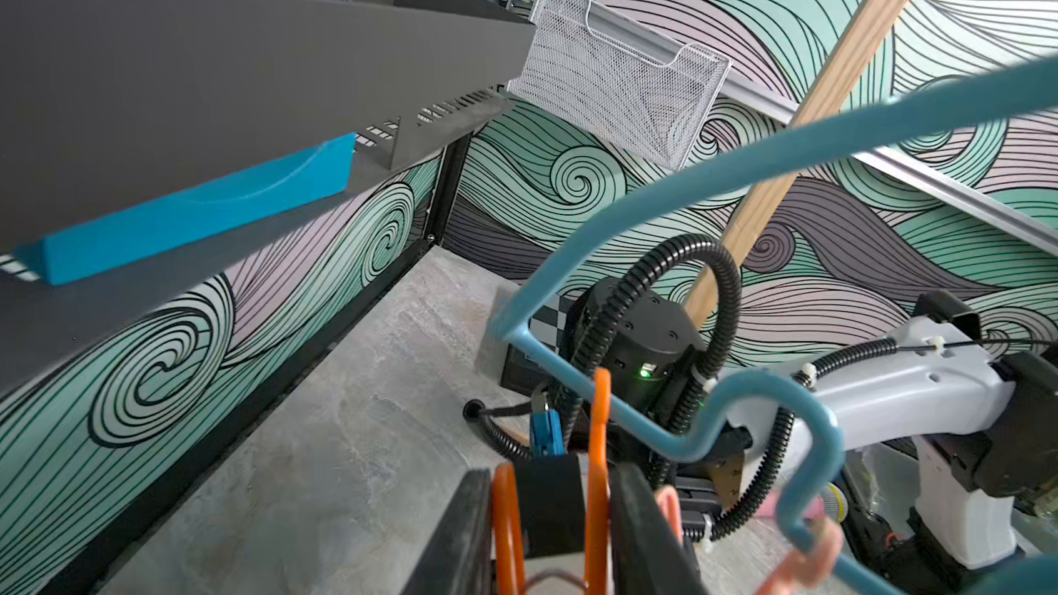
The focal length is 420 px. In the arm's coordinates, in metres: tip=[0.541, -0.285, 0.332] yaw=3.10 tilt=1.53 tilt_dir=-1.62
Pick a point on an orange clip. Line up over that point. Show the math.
Orange clip: pixel (598, 480)
Spot straight below the gripper: below the image
Gap right in the image ≈ 0.010 m
Gap up in the image ≈ -0.001 m
Image right, in the arm's axes = (cos(yaw), sin(yaw)) = (cos(3.10), sin(3.10)) = (-0.999, 0.042)
Image up, in the arm's axes = (-sin(yaw), cos(yaw)) = (-0.042, -0.999)
Move = gap right · image right + gap up · image up = 0.010 · (-0.999, 0.042) + (-0.001) · (-0.042, -0.999) = (-0.010, 0.001) m
Target = tip + move = (0.541, -0.285) + (-0.010, 0.001) = (0.531, -0.284) m
Length of the move = √((-0.010)² + 0.001²) = 0.010 m
Lined up before moving (within 0.02 m)? 0.010 < 0.02, so yes
